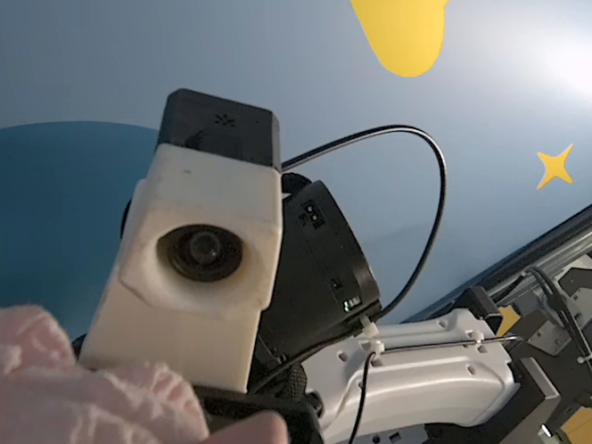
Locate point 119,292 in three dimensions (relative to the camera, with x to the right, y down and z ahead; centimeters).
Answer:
(-4.5, 1.6, 15.2)

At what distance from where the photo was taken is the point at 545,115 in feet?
2.36

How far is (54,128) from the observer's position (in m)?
0.59

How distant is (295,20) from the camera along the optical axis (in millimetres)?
597

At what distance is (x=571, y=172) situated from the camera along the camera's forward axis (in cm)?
76.5

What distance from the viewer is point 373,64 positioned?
640 mm

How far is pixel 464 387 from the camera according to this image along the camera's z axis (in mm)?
439

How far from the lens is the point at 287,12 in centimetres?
59.1

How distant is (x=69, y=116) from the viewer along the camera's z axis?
590 millimetres

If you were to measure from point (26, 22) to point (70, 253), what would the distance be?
243mm

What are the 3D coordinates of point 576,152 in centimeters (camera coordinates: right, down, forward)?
(34.8, -8.4, 75.3)

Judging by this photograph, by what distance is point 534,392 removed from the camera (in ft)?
1.53

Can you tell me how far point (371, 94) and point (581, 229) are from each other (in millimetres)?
336

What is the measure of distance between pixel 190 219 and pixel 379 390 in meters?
0.29

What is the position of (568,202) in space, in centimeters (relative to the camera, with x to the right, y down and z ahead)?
(34.9, -2.6, 78.4)
